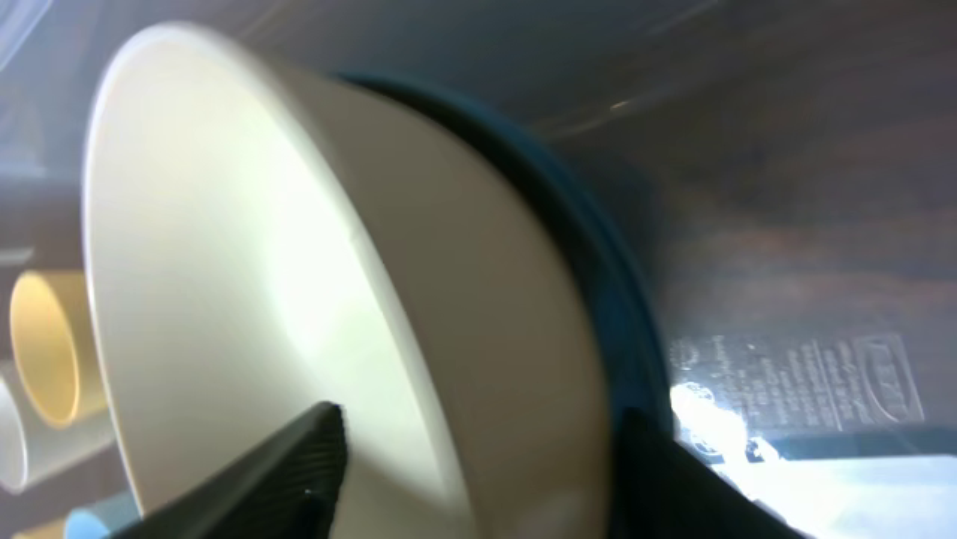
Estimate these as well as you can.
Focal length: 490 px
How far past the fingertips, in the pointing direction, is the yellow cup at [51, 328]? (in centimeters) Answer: 14.4
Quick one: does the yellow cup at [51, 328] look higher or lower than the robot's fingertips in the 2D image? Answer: higher
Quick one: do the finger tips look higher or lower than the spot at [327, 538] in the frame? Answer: higher
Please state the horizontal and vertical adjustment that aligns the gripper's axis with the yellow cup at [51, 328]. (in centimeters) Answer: 22.4 to the left; 6.3 down
